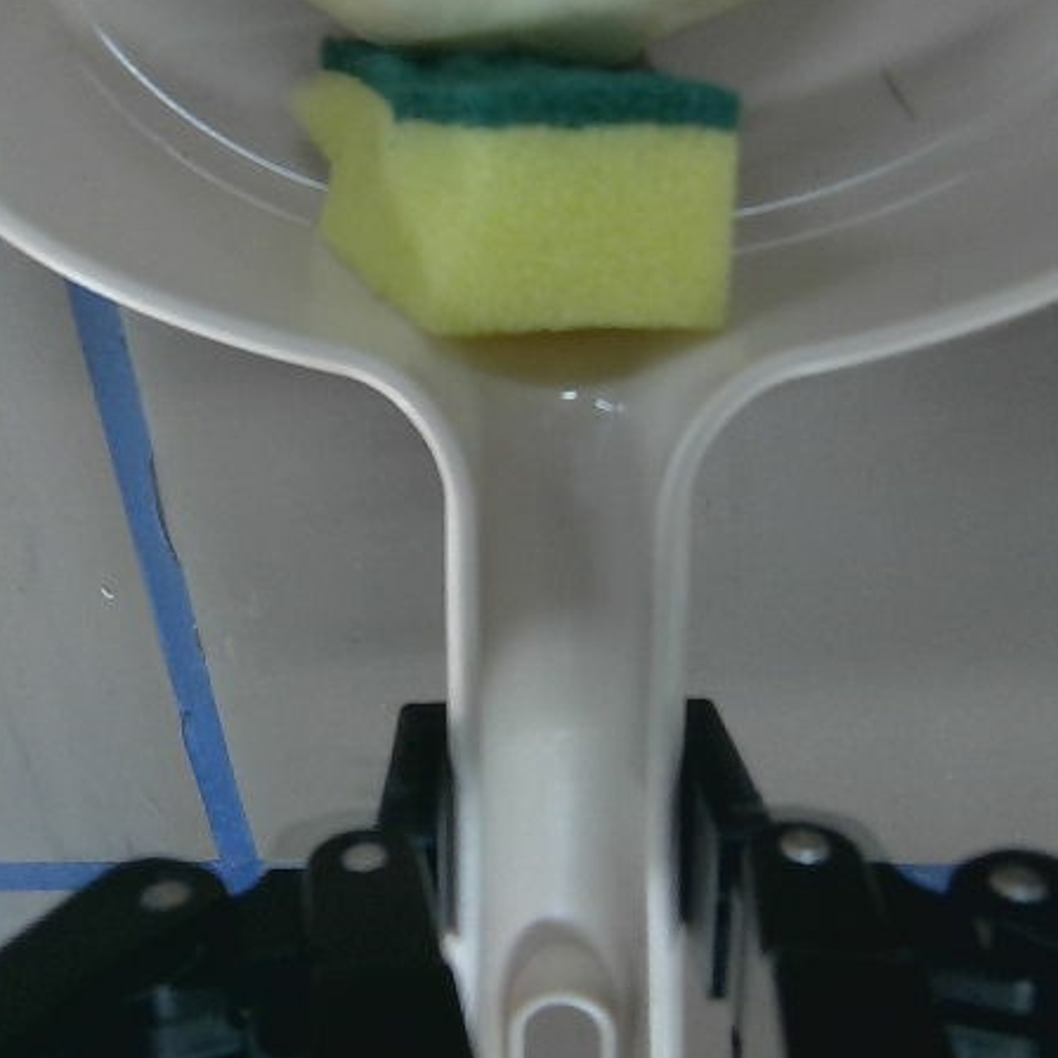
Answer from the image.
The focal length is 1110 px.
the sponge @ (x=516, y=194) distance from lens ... 14.3 centimeters.
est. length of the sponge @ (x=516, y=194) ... 5.9 centimeters.
